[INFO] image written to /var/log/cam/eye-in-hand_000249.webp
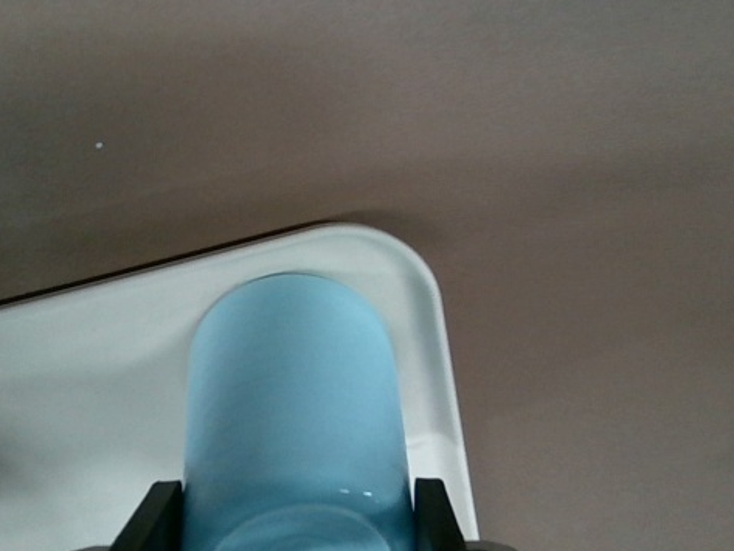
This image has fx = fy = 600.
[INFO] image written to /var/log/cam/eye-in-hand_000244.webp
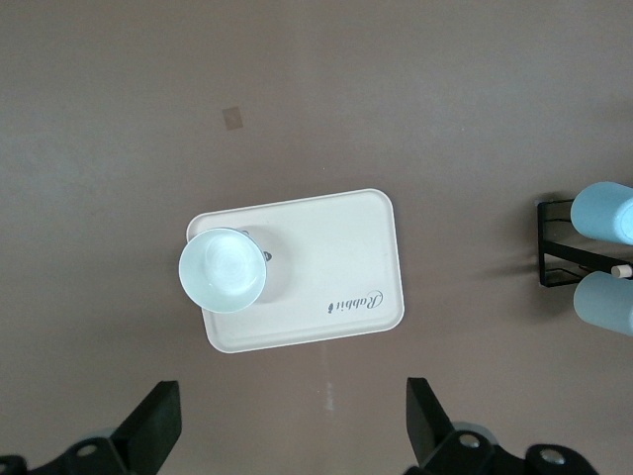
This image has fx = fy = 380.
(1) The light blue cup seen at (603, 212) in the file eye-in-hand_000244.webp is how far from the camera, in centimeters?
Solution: 44.7 cm
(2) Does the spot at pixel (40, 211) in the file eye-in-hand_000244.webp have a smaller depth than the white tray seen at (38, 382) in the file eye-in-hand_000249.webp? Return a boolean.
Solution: false
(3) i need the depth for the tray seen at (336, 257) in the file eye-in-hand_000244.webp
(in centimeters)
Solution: 58.2 cm
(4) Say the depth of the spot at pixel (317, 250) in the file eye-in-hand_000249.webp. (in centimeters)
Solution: 19.9 cm
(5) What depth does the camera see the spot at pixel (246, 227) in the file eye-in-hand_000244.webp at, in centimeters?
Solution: 57.2 cm
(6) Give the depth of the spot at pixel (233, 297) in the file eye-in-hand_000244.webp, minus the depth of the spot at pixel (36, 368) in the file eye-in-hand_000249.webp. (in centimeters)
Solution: 36.3 cm
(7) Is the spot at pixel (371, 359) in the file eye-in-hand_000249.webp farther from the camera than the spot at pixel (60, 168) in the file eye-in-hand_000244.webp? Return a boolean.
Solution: false
